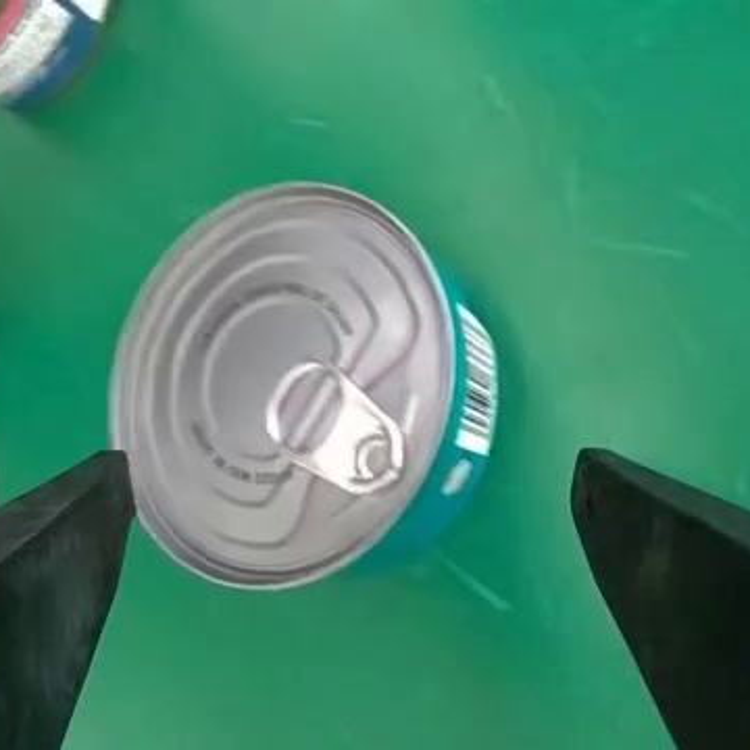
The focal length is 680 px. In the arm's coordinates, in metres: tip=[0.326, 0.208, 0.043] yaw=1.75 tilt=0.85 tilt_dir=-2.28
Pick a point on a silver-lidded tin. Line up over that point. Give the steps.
Silver-lidded tin: pixel (303, 371)
Going straight down, the gripper lands at: (430, 493)
Gap right in the image ≈ -0.024 m
Gap up in the image ≈ 0.026 m
Image right, in the arm's axes = (cos(yaw), sin(yaw)) = (cos(1.75), sin(1.75)) = (-0.178, 0.984)
Image up, in the arm's axes = (-sin(yaw), cos(yaw)) = (-0.984, -0.178)
Move = gap right × image right + gap up × image up = -0.024 × (-0.178, 0.984) + 0.026 × (-0.984, -0.178) = (-0.021, -0.028) m
Target = tip + move = (0.326, 0.208) + (-0.021, -0.028) = (0.305, 0.180) m
Distance to move = √((-0.021)² + (-0.028)²) = 0.035 m
Lined up already (within 0.02 m)? 0.035 ≥ 0.02, so no
